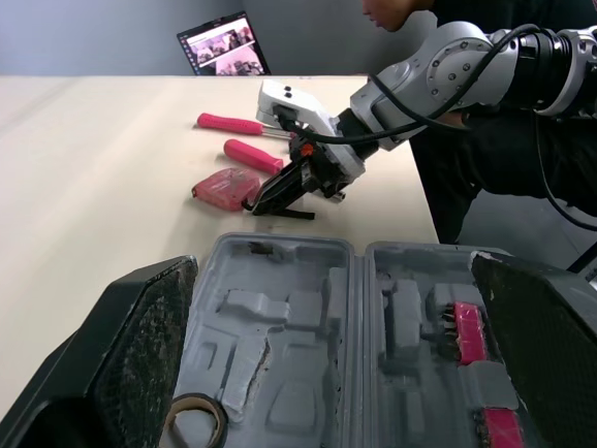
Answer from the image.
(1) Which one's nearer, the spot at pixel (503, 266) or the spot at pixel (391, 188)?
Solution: spot at pixel (503, 266)
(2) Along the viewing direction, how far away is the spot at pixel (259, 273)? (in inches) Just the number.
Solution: 12.7
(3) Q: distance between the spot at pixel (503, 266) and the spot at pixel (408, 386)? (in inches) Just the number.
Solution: 7.0
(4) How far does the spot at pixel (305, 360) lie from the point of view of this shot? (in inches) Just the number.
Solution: 10.1
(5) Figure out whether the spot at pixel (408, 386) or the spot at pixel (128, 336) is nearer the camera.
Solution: spot at pixel (128, 336)
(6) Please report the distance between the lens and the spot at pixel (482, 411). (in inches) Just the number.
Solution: 8.7
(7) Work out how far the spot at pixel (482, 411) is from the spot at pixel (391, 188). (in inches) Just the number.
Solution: 9.7
